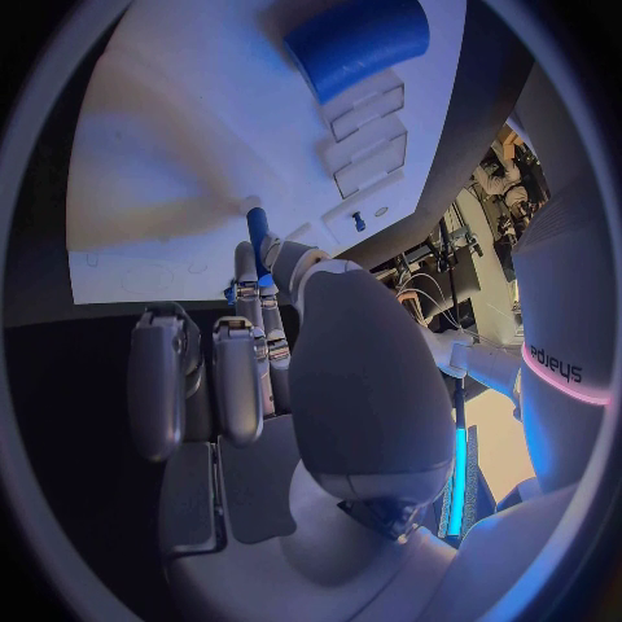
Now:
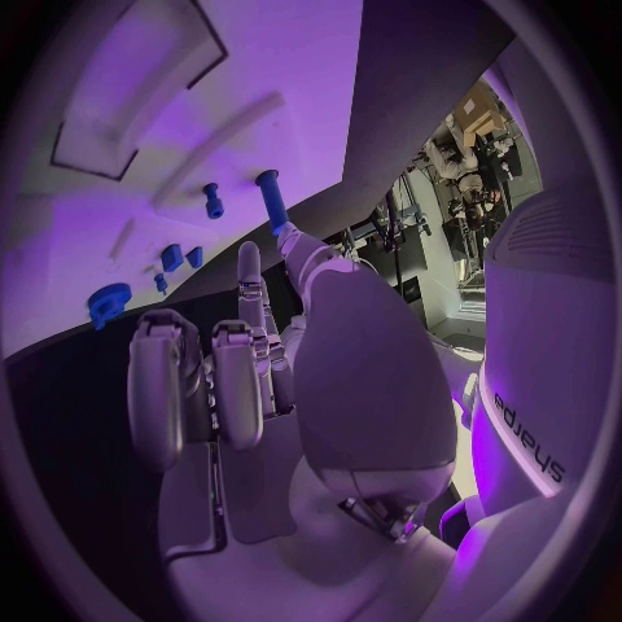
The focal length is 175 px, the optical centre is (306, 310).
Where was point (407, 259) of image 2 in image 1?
[461, 281]
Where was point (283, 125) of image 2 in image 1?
[397, 183]
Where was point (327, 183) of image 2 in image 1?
[405, 214]
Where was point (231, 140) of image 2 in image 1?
[376, 190]
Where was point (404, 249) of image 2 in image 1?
[457, 271]
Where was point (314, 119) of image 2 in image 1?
[409, 180]
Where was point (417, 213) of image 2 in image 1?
[468, 233]
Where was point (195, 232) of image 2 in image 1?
[329, 240]
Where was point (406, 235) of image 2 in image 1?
[458, 256]
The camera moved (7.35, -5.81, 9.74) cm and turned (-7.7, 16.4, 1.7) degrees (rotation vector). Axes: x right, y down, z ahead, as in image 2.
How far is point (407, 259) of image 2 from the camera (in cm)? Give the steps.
In image 1: (461, 281)
Lens distortion: too large to triangulate
Depth by eye ≈ 135.3 cm
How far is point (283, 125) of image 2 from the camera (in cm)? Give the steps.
In image 1: (397, 183)
Lens distortion: too large to triangulate
Depth by eye ≈ 8.9 cm
